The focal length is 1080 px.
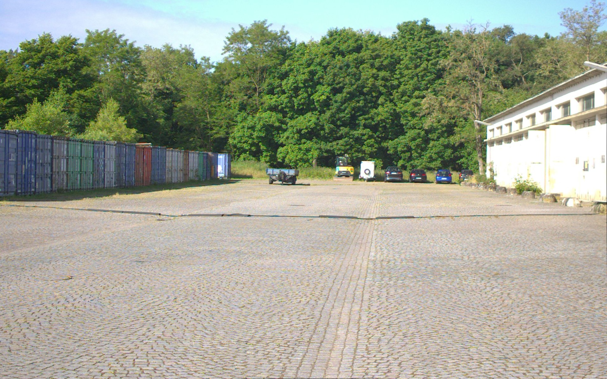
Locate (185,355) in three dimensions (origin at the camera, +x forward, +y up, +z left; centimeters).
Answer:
(861, -135, 92)

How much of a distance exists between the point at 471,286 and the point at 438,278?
3.65ft

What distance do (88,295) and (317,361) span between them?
4108 millimetres

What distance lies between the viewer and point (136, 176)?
6265 centimetres

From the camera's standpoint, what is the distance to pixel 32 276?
45.4 ft

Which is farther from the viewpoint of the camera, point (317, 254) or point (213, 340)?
point (317, 254)

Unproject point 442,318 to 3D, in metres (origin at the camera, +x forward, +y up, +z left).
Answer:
(10.79, -1.32, -1.40)

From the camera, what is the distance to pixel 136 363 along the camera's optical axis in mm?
8127

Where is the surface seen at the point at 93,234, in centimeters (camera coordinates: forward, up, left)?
(2357, -106, 453)

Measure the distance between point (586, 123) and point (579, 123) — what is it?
1.93 m

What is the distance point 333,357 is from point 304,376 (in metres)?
0.88

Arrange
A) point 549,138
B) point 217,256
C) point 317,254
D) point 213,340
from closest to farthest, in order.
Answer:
point 213,340, point 217,256, point 317,254, point 549,138

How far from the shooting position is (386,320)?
10.7 m

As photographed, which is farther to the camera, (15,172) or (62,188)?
(62,188)

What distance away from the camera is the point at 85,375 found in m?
7.64

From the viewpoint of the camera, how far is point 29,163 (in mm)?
42942

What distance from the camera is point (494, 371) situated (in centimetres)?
812

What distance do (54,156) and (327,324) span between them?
123ft

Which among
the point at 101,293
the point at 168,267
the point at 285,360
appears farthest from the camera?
the point at 168,267

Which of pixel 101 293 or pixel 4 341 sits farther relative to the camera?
pixel 101 293

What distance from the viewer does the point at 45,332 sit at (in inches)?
367

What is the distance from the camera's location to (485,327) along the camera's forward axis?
10.3 m

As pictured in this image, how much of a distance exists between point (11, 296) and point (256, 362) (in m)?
4.41
